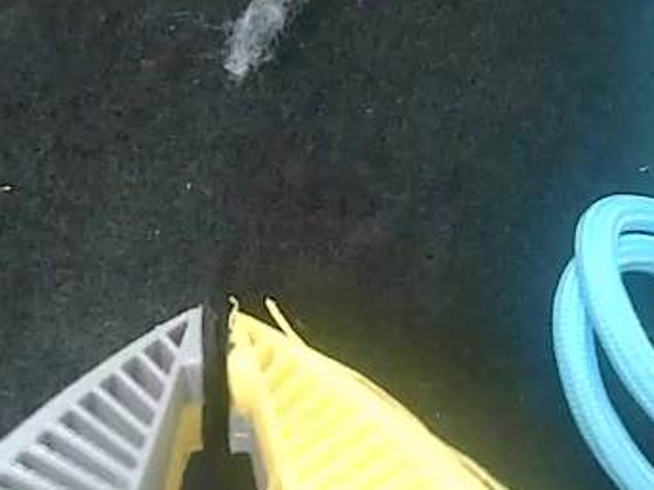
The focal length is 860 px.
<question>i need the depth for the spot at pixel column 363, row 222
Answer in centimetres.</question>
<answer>14.8</answer>
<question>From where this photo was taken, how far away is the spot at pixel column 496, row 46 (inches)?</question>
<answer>5.9</answer>
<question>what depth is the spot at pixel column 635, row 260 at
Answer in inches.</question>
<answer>5.8</answer>
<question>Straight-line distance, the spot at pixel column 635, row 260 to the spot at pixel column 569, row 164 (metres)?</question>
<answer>0.020</answer>
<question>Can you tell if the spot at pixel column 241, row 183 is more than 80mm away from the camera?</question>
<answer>Yes</answer>
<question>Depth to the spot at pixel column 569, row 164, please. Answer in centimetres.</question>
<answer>15.1</answer>
